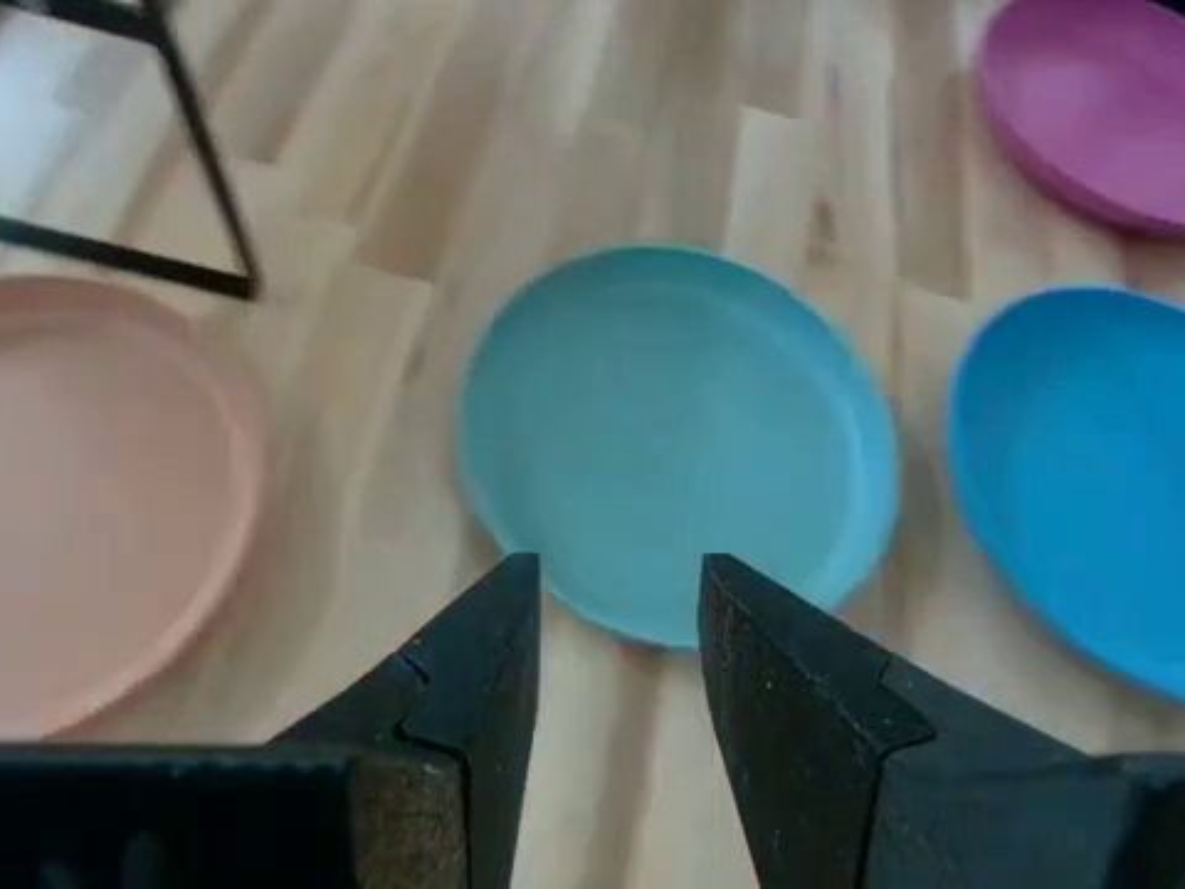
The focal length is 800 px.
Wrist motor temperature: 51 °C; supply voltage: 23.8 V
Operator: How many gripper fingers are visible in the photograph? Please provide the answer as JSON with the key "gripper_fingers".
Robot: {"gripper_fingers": 2}
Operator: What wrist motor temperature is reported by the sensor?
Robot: 51 °C
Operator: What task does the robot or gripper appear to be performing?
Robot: Possibly reaching for a round dish
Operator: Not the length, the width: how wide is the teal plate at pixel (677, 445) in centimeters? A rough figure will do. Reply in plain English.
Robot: The real width of the teal plate at pixel (677, 445) is roughly 19 centimetres.
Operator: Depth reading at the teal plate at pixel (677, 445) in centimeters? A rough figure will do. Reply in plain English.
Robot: Along the camera's viewing axis, the teal plate at pixel (677, 445) is 35 centimetres out.
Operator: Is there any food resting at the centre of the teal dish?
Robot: No, there is none.
